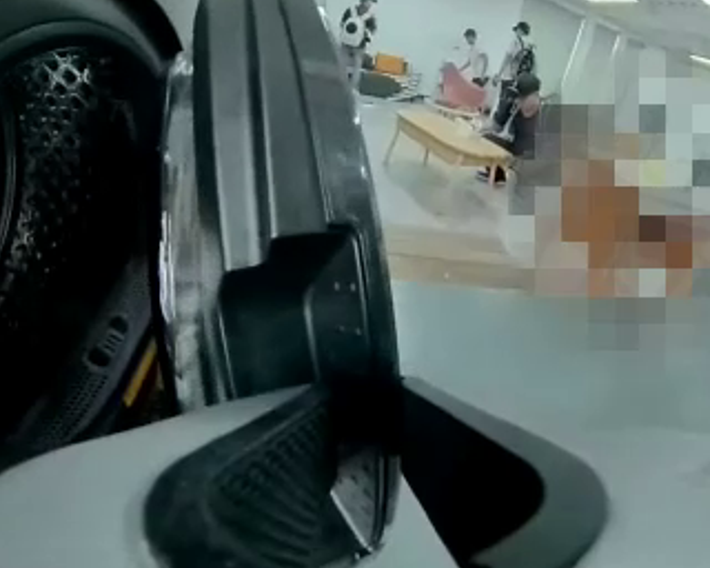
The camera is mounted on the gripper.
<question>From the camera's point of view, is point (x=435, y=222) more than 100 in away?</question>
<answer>No.</answer>
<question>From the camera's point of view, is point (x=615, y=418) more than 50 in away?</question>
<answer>No.</answer>
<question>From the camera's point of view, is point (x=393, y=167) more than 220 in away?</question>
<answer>No.</answer>
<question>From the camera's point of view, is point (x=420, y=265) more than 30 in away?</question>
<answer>Yes.</answer>
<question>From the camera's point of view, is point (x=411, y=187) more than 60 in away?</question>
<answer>Yes.</answer>
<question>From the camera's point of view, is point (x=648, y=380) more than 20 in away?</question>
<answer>Yes.</answer>
